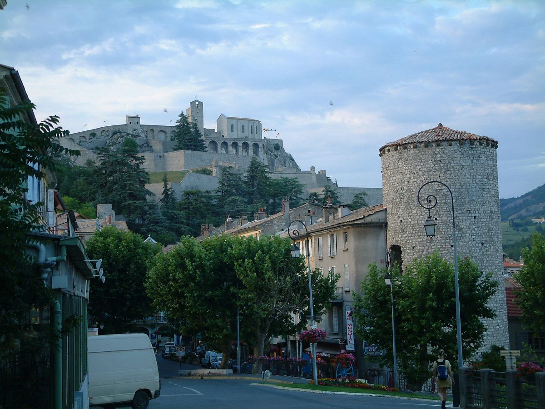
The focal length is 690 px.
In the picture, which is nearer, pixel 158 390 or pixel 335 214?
pixel 158 390

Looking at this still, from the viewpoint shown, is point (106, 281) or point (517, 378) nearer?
point (517, 378)

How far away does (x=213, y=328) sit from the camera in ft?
130

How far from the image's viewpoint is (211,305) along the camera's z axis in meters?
39.8

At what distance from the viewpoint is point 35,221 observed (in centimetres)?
926

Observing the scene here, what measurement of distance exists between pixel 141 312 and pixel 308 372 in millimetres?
13750

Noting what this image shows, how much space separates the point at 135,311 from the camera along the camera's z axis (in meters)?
44.9

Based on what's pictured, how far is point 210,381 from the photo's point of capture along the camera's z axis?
113 ft

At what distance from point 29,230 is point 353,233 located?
34.2 m

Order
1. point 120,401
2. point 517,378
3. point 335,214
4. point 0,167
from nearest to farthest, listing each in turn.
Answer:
point 0,167 → point 517,378 → point 120,401 → point 335,214

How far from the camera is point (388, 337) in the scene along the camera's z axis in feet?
109

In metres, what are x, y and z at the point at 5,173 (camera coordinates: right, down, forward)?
(-3.38, -0.39, 8.71)

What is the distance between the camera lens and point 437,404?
20516 mm

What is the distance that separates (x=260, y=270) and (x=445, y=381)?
2081 cm

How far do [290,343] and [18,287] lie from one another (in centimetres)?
4373

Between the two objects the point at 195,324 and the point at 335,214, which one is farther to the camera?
the point at 335,214

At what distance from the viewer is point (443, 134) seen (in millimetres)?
39781

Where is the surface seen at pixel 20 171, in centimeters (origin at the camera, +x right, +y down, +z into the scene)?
(-352, -46, 963)

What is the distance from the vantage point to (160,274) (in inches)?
1596

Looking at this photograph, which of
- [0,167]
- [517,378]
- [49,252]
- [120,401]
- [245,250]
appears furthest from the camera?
[245,250]

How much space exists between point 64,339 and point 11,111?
4.70m

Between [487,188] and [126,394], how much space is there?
26.3m

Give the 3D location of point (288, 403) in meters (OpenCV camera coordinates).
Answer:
(0.45, 5.68, 19.69)
